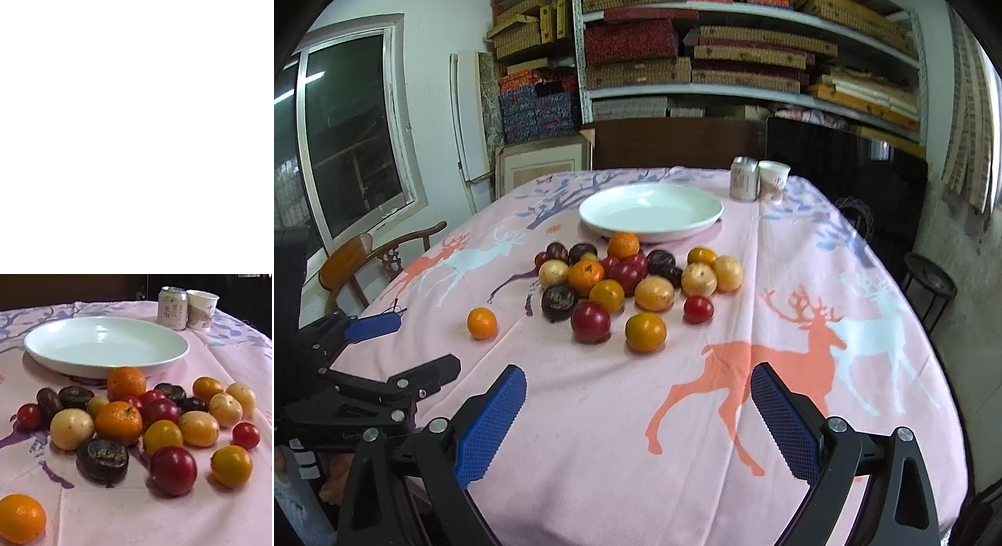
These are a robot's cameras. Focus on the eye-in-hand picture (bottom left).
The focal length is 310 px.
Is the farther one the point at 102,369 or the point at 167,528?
the point at 102,369

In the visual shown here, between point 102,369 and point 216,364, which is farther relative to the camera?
point 216,364

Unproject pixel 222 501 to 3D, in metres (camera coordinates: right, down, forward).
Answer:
(0.076, 0.074, 0.246)

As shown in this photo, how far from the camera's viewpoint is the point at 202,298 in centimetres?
62.3

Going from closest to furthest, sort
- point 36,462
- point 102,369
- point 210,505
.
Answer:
point 210,505 → point 36,462 → point 102,369

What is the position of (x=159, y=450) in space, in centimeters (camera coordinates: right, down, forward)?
(2.0, 3.3, 25.0)

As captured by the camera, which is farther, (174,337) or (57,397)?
(174,337)

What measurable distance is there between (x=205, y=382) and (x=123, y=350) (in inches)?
6.88

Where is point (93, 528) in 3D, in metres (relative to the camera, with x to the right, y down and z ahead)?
(-0.030, 0.086, 0.210)

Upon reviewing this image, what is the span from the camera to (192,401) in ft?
1.127

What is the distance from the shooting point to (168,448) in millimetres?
246

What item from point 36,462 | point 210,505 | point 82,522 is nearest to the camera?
point 82,522

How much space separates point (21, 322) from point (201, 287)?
965 mm

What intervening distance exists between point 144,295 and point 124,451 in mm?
1242

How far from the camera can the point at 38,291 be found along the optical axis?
4.020 feet

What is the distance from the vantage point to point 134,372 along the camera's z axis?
0.346 metres

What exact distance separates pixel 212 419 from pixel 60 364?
19.6 centimetres

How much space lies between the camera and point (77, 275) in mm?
1248

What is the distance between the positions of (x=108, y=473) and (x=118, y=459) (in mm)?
15

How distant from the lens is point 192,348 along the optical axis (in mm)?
562

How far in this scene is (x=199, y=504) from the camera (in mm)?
241

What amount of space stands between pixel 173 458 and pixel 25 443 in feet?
0.486

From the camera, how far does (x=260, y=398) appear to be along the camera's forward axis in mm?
418
